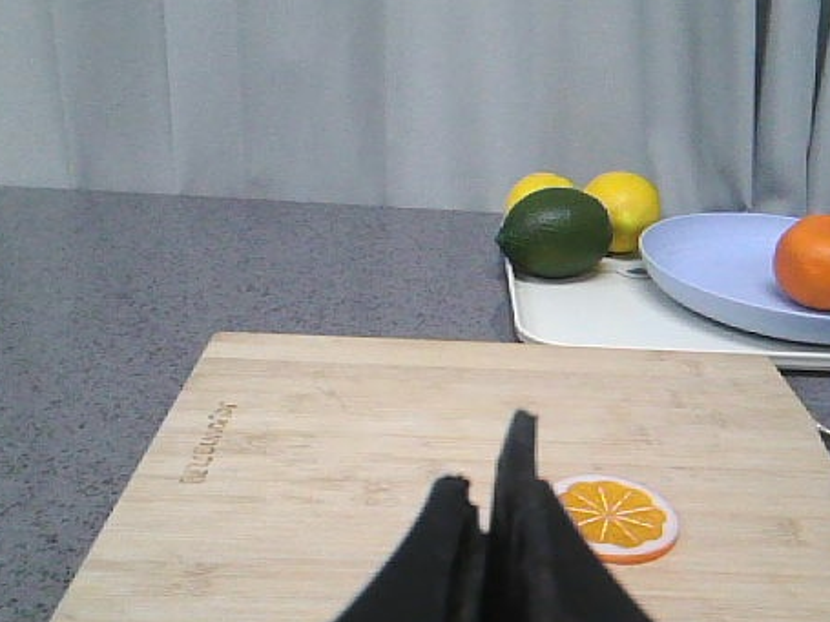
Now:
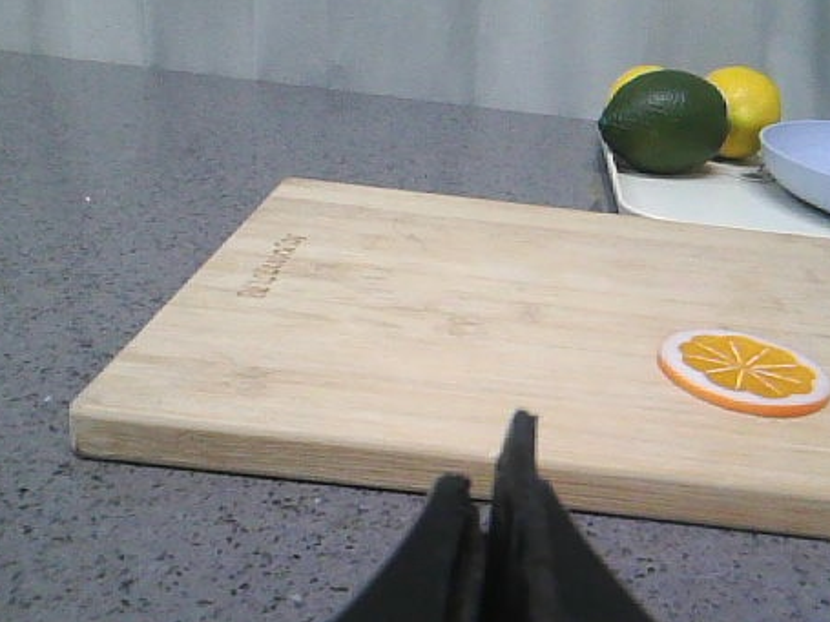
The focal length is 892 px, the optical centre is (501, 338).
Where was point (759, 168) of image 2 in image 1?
[643, 264]
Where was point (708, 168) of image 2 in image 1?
[599, 266]
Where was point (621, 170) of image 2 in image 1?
[520, 279]
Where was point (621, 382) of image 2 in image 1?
hidden
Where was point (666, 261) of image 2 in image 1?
[553, 396]
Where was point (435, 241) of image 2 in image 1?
[351, 396]
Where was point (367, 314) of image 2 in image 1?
[294, 490]
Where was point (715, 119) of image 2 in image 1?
[600, 229]
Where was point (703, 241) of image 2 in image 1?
[586, 368]
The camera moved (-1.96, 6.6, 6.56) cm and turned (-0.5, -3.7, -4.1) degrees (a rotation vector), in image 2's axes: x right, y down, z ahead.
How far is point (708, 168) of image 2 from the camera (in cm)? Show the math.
In image 1: (599, 266)
Lens distortion: small
With the camera's turn undone = (599, 266) rotated by (0.5, 3.7, 4.1) degrees = (663, 267)
Parallax in y = 267 - 168 = 99 px
Pixels from centre = 267 - 338 = -71 px
Depth = (focal length * move down - pixels from centre * move ahead) / parallax = (892 * 6.6 - (-71) * 6.56) / 99 = (5887.2 - (-465.76)) / 99 = 6352.96 / 99 = 64.2 cm
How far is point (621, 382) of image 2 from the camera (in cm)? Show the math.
In image 1: hidden, so can't triangulate
Depth: about 30.2 cm
